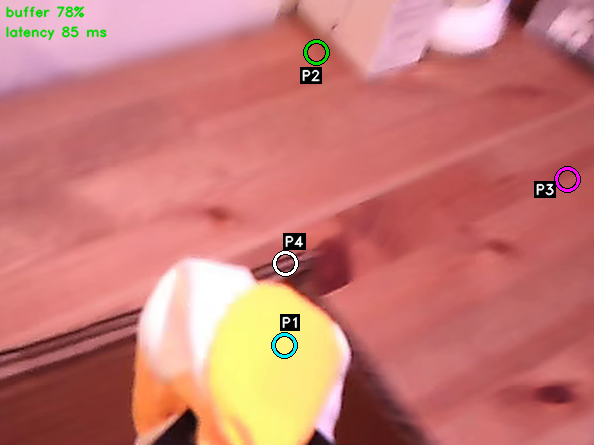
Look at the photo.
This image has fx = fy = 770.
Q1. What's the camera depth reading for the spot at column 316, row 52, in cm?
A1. 60.4

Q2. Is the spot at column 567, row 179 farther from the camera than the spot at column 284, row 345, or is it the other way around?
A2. spot at column 567, row 179

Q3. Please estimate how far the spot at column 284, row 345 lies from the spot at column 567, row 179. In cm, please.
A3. 48.7

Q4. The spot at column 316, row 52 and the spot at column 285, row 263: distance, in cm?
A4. 40.0

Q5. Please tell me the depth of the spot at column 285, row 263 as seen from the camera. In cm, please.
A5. 23.1

